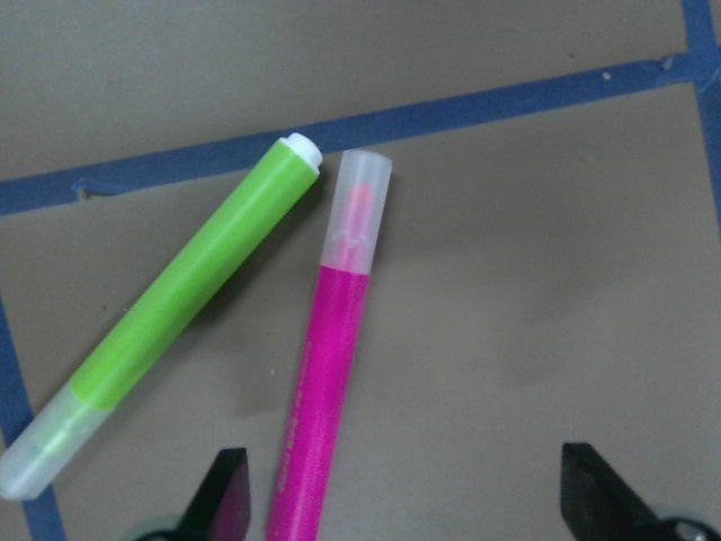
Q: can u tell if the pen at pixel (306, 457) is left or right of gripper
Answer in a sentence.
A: Measured against the claw, the pen at pixel (306, 457) lies left.
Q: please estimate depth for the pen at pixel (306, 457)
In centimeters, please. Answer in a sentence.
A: The pen at pixel (306, 457) appears at a camera distance of 15.9 centimeters.
